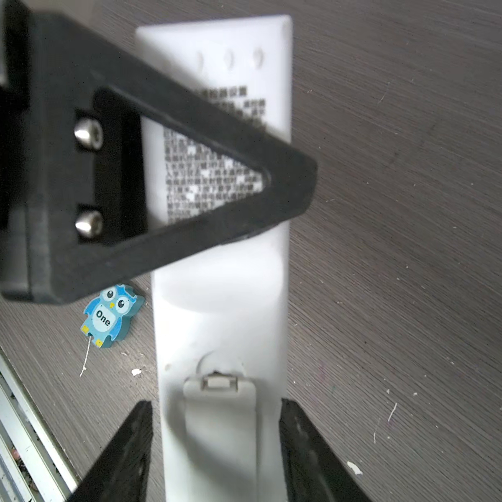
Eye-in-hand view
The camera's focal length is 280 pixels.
Quick check: is the remote control @ x=226, y=304 within 46 mm of the gripper's aim line? Reply YES or NO.
Answer: YES
is the remote control @ x=226, y=304 down or up from the closed battery cover @ x=219, y=417 in the photo? one word answer
Answer: up
